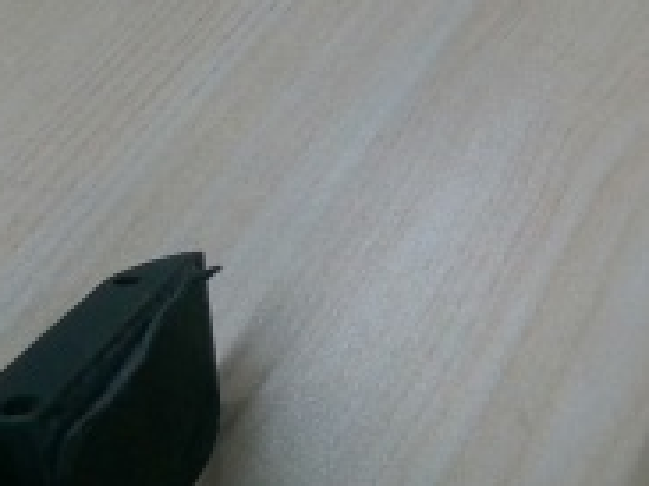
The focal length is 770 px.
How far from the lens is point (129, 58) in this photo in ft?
0.475

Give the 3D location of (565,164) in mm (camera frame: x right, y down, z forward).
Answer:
(40, -13, 122)

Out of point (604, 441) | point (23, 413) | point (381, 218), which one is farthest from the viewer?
point (381, 218)

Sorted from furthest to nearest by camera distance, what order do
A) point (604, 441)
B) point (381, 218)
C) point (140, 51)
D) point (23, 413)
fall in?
point (140, 51) → point (381, 218) → point (604, 441) → point (23, 413)

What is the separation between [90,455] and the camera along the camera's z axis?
0.223 feet

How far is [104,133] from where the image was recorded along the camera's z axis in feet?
0.449

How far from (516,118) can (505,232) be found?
2.2 cm

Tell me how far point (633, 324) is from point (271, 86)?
0.073m

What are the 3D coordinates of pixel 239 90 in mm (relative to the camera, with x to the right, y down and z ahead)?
(-14, -27, 138)

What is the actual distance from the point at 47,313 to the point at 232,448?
36mm

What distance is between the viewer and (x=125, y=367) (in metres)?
0.075

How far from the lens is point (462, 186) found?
0.123 m

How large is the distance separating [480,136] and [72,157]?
0.068 metres

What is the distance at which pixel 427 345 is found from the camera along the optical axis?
110 millimetres

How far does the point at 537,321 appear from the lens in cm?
11.0

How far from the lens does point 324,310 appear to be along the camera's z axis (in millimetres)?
115

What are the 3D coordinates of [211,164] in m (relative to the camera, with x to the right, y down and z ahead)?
(-0.018, -0.013, 0.131)

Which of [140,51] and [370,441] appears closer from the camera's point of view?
[370,441]

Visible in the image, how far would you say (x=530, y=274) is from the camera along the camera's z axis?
11.3cm

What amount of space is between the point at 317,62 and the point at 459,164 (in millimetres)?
33
